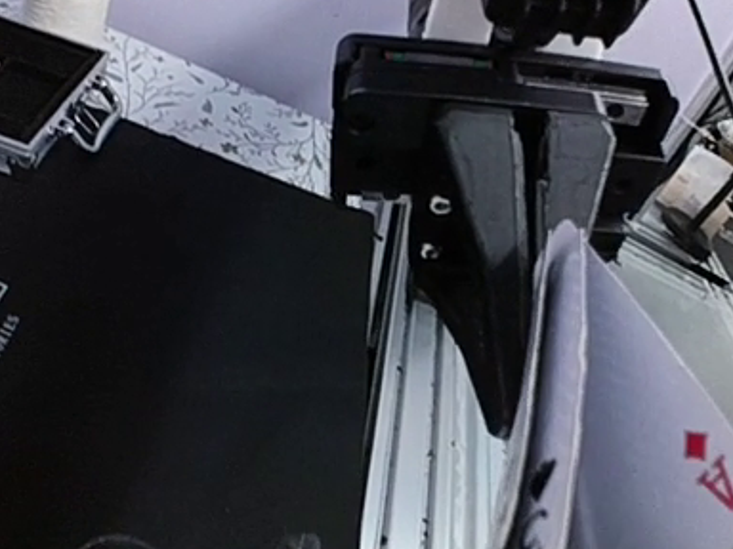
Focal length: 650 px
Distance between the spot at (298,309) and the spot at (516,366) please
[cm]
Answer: 36.0 centimeters
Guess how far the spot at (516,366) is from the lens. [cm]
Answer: 14.2 centimeters
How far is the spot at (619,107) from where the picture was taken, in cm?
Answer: 17.3 centimeters
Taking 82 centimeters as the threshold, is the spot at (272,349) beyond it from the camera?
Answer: No
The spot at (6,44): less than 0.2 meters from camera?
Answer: No
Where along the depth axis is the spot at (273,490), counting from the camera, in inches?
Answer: 14.5 inches
